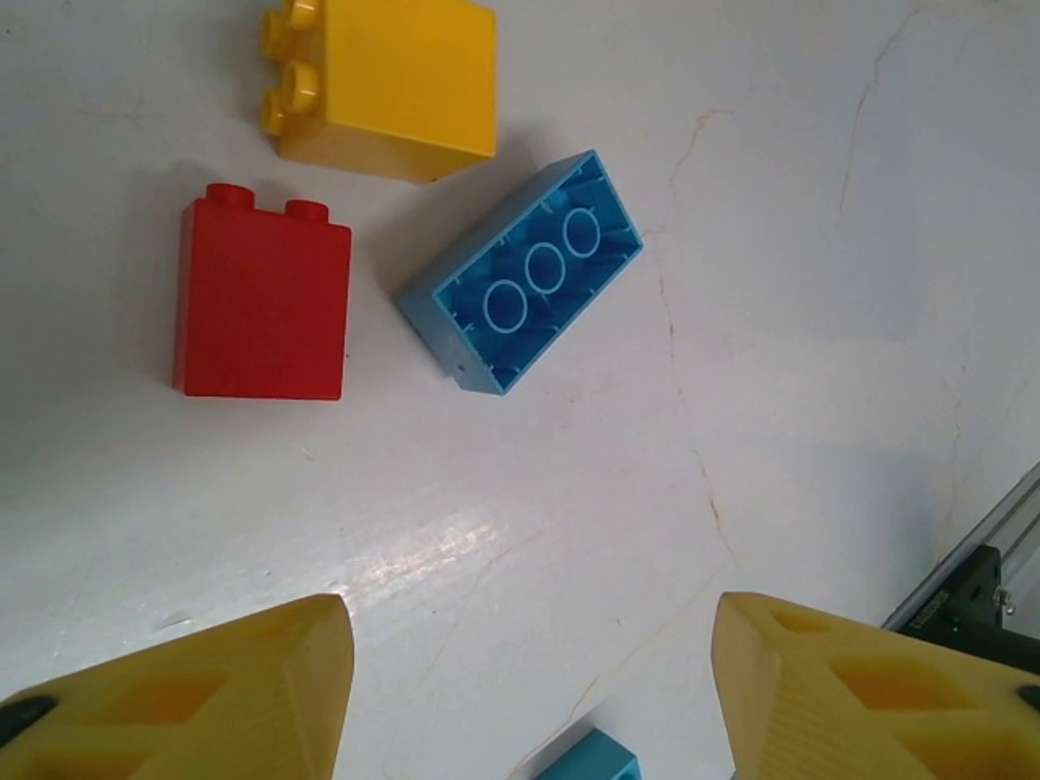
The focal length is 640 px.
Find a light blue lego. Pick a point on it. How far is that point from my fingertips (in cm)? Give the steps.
Where the fingertips would meet: pixel (531, 626), depth: about 9.4 cm
Light blue lego: pixel (499, 296), depth: about 16.1 cm
Forward = object depth - fingertip depth = 16.1 - 9.4 = 6.7 cm
Right of the fingertips: about -0.7 cm
Down from the fingertips: about -5.8 cm
Total distance = sqrt(forward^2 + right^2 + down^2) = sqrt(6.7^2 + (-0.7)^2 + (-5.8)^2) = 8.9 cm
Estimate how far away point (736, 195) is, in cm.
24.4
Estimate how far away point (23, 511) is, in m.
0.12
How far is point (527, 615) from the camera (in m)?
0.20
